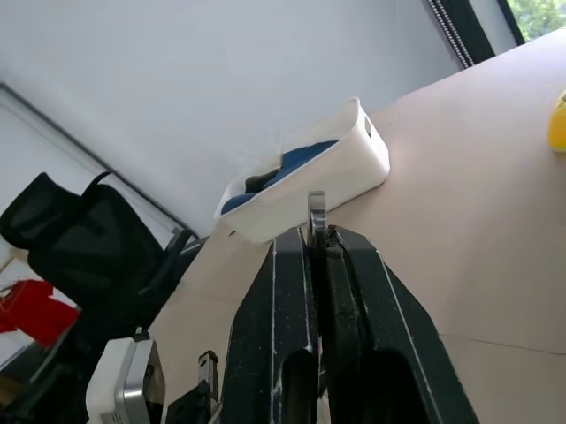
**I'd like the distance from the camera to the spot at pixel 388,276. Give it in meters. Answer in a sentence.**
It's about 0.069 m away.

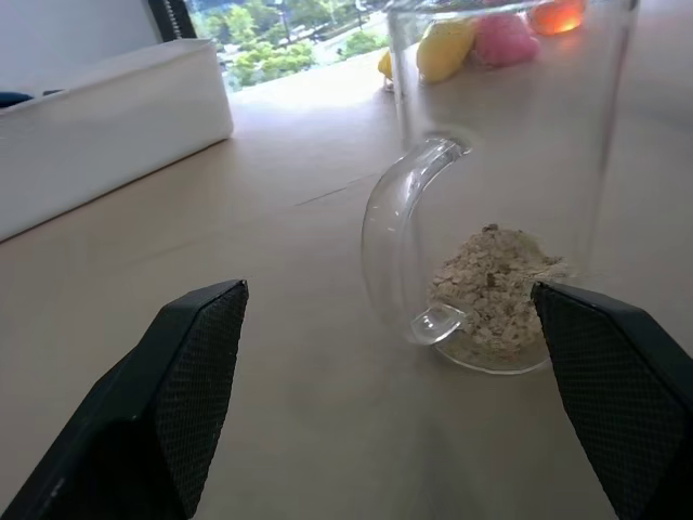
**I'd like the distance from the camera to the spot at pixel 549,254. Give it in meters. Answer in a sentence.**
It's about 0.151 m away.

